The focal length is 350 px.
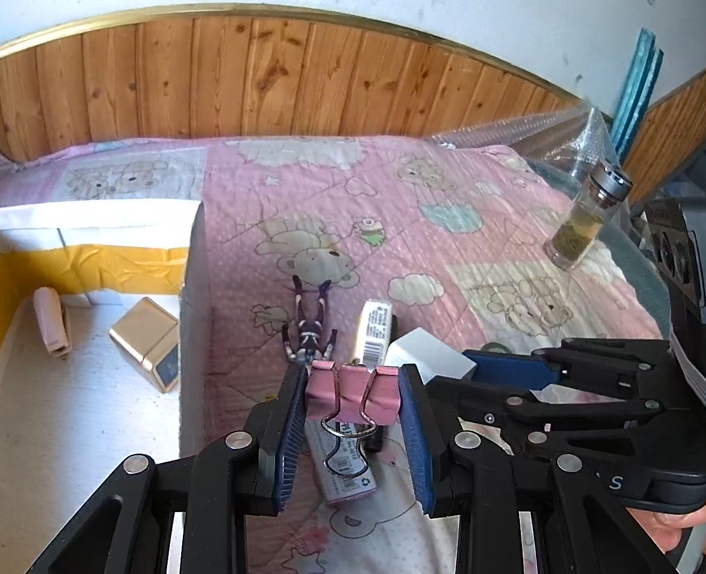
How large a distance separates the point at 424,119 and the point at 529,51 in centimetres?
31.2

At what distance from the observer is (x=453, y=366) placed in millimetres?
166

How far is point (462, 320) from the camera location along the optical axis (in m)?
0.37

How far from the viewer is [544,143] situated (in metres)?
0.76

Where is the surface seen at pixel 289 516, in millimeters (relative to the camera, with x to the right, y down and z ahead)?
(-44, 160, 202)

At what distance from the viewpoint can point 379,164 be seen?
561 millimetres

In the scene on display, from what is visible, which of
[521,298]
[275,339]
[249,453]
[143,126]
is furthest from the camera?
[143,126]

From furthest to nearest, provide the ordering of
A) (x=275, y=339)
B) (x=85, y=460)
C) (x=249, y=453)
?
(x=275, y=339) > (x=85, y=460) > (x=249, y=453)

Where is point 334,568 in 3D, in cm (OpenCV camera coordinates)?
(-1.2, 19.3, 18.1)

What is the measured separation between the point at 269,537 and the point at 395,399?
0.17m

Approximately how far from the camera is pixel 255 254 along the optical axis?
0.36 m

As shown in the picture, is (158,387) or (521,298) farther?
(521,298)

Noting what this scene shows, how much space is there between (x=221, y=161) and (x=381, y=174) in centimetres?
25.2

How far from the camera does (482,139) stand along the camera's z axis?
71.4 centimetres

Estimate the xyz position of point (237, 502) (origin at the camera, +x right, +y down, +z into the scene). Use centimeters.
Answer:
(-2.5, 4.6, 6.2)

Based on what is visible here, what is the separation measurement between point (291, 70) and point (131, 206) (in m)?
0.41

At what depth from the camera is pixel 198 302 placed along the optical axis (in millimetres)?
212

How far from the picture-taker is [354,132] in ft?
2.03

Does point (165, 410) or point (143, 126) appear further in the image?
point (143, 126)

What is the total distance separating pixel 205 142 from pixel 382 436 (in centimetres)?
50.3

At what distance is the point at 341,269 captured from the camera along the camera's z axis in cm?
37.4

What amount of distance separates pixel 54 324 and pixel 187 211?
163 millimetres

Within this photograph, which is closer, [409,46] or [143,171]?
[143,171]
